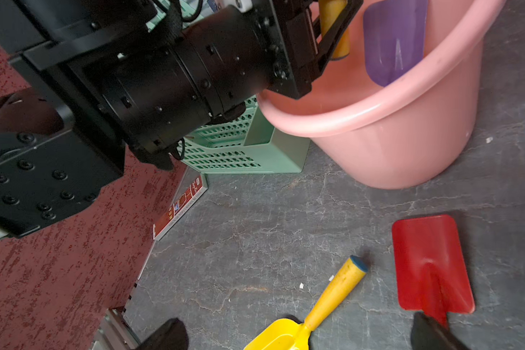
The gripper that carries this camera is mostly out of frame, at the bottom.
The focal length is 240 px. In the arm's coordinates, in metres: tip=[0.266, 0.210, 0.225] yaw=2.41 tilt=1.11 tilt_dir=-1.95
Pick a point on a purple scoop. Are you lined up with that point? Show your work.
Purple scoop: at (395, 17)
Spot straight below the gripper: (418, 342)
Gap right in the picture ≈ 0.070 m (measured parallel to the ground, though from here the point appears left of the landing spot)
Gap up in the picture ≈ 0.282 m
Picture right, in the arm's axes = (cos(yaw), sin(yaw)) = (cos(2.41), sin(2.41)) = (-0.744, 0.668)
Picture up, in the arm's axes = (-sin(yaw), cos(yaw)) = (-0.668, -0.744)
Move = gap right · picture right + gap up · picture up = 0.070 · (-0.744, 0.668) + 0.282 · (-0.668, -0.744) = (-0.240, -0.163) m
Goal = tip + move = (0.266, 0.210) + (-0.240, -0.163) = (0.026, 0.047) m
Length of the move = √((-0.240)² + (-0.163)²) = 0.290 m
Lined up (within 0.02 m)? 0.290 ≥ 0.02, so no
